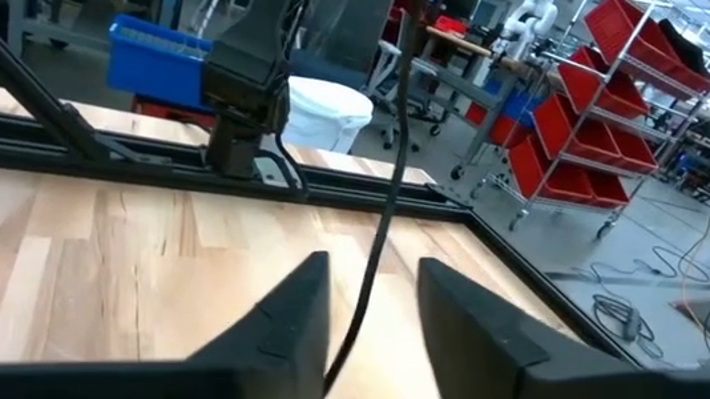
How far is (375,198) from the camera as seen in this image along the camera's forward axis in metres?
0.569

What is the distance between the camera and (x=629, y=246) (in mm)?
3635

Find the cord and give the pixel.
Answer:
(399, 157)

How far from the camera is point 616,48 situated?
2.584 m

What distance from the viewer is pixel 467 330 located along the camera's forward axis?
75 millimetres

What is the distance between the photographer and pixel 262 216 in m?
0.456

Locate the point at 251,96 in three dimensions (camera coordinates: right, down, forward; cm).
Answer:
(-10.1, -10.0, 41.4)

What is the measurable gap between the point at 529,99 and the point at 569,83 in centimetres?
35.0

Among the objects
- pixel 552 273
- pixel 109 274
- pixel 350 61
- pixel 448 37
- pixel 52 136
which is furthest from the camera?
pixel 448 37

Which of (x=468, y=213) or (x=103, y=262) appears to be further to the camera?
(x=468, y=213)

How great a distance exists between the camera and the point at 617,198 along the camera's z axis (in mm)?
3384

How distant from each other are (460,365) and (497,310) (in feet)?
0.040

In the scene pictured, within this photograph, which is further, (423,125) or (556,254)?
(423,125)

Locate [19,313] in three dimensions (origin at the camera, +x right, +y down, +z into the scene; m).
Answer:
(-0.207, 0.070, 0.253)

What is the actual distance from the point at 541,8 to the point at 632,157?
127.2 centimetres

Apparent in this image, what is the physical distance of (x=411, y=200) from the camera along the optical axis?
0.617m

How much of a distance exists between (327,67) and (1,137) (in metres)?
2.407

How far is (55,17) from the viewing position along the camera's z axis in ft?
6.513
